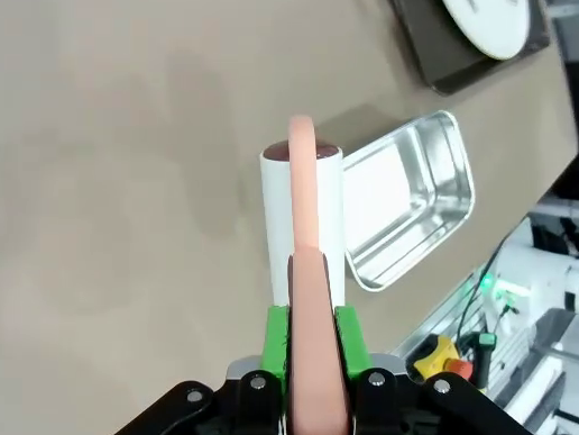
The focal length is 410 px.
Point (568, 28) and point (414, 343): which one is nearer to the camera?
Answer:
point (414, 343)
Which is farther away in this picture, point (467, 127) or point (541, 368)?
Answer:
point (541, 368)
What depth does the camera see point (571, 266) at, in centimeters? Just the number.
Answer:
65.5
point (557, 292) or point (486, 142) nearer to camera
Answer:
point (486, 142)
What's the straight distance from point (486, 142) over to point (541, 368), in centimeters? Just the number.
Answer:
78.3
